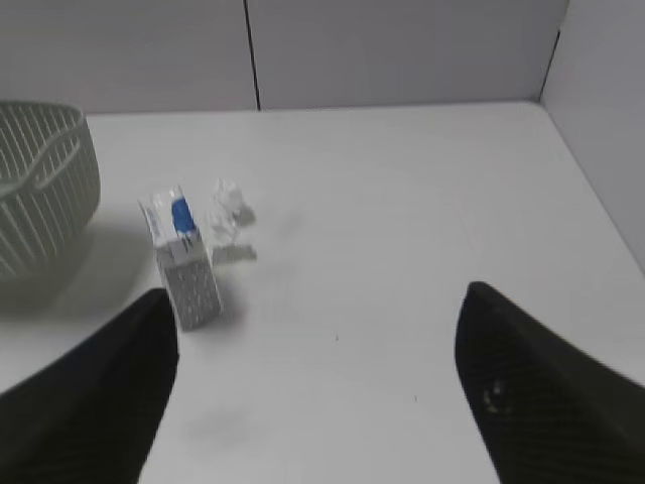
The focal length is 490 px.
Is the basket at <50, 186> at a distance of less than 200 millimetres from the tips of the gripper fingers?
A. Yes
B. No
B. No
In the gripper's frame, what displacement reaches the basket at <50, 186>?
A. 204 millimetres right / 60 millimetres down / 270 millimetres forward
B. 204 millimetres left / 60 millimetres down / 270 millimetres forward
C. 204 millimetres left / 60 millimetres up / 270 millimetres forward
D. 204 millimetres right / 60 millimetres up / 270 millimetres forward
B. 204 millimetres left / 60 millimetres down / 270 millimetres forward
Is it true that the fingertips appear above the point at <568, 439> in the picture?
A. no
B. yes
B. yes
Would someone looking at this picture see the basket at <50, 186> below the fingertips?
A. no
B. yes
A. no
